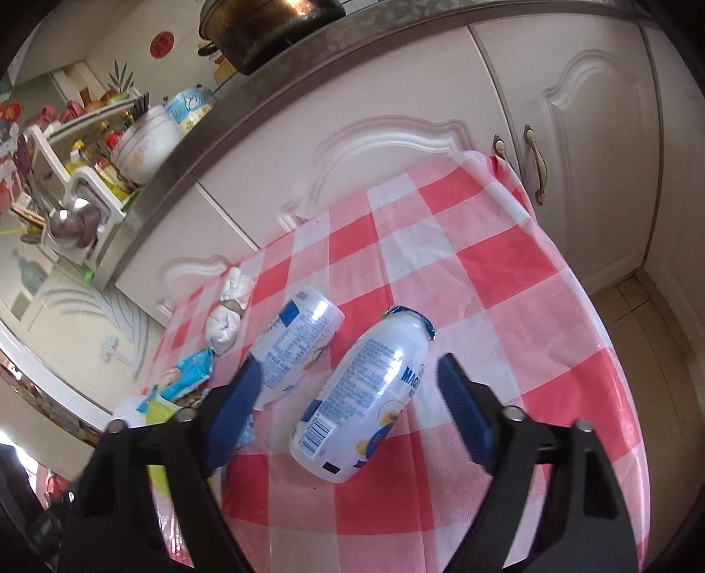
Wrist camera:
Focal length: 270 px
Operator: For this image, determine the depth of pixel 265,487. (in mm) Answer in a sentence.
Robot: Seen from the camera, pixel 265,487 lies at a depth of 143 mm.
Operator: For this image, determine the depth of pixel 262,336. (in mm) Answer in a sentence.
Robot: Seen from the camera, pixel 262,336 lies at a depth of 178 mm.
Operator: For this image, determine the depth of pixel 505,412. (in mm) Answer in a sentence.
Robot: Seen from the camera, pixel 505,412 lies at a depth of 69 mm.
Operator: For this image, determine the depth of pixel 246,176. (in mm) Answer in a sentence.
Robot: Seen from the camera, pixel 246,176 lies at a depth of 321 mm.
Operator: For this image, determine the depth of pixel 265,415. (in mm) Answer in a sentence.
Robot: Seen from the camera, pixel 265,415 lies at a depth of 186 mm.
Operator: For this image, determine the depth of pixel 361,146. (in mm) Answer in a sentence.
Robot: Seen from the camera, pixel 361,146 lies at a depth of 297 mm.
